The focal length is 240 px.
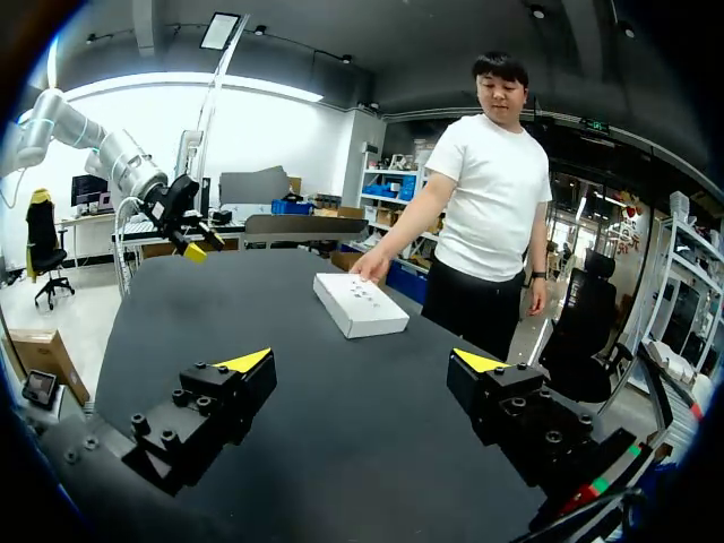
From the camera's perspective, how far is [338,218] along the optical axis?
7.721 feet

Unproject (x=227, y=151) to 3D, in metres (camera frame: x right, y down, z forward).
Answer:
(-1.926, -1.709, 2.636)

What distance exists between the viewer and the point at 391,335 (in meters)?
0.480

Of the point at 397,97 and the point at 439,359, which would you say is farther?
the point at 397,97

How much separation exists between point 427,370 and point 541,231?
66.4 cm

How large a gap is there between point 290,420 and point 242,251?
0.773m

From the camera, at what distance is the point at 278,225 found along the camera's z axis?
1.973 m

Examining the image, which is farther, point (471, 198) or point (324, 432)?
point (471, 198)

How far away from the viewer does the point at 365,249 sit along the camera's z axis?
3265 mm

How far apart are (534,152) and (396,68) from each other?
367.8 centimetres

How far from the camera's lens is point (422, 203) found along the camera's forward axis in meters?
0.634

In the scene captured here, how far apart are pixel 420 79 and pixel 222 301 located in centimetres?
370.1

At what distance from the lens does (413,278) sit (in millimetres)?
2622

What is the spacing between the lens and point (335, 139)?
3651mm

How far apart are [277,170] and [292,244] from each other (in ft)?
4.366

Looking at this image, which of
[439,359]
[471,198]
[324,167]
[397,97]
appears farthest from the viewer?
[324,167]

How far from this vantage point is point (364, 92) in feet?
10.631

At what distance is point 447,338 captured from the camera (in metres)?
0.492

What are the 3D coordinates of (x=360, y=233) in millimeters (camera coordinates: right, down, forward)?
(-52, -452, 2760)

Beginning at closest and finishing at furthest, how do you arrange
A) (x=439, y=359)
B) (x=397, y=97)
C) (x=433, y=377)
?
(x=433, y=377) < (x=439, y=359) < (x=397, y=97)

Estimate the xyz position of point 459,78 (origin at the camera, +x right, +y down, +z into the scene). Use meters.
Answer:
(1.222, -2.488, 2.116)

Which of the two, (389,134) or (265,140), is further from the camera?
(389,134)

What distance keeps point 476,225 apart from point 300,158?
3.512 metres
